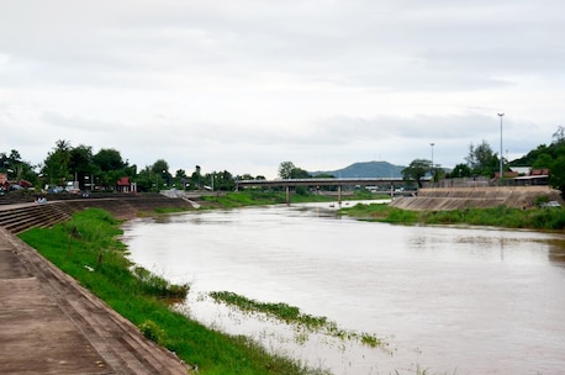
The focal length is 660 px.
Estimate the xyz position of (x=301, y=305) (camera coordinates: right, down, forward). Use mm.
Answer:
(698, 4290, 24094)

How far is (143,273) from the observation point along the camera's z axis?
27.5 m

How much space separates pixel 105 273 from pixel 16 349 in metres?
16.4

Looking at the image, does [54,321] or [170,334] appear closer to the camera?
[54,321]

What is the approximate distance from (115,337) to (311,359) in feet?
19.3

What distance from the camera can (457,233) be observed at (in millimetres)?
60702

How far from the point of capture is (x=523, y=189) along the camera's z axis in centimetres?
7942

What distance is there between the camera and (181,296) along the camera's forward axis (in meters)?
24.6

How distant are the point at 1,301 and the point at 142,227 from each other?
195 feet

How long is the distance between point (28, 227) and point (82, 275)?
77.2ft

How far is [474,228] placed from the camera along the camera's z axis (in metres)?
67.6

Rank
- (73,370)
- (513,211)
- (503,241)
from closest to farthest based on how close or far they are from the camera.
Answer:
(73,370)
(503,241)
(513,211)

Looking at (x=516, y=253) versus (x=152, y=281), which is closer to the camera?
(x=152, y=281)

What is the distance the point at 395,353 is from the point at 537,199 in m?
64.7

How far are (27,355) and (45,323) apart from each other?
2.21 metres

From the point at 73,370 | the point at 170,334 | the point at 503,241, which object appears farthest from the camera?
the point at 503,241

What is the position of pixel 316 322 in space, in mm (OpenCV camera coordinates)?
(1035, 4117, 20167)

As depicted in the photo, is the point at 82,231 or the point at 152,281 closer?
the point at 152,281

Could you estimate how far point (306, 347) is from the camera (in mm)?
17171

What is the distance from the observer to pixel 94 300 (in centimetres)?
1573

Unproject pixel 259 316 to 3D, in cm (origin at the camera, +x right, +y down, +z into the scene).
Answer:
(-74, 419, 2151)

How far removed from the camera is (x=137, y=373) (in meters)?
9.31

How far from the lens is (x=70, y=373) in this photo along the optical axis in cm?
899
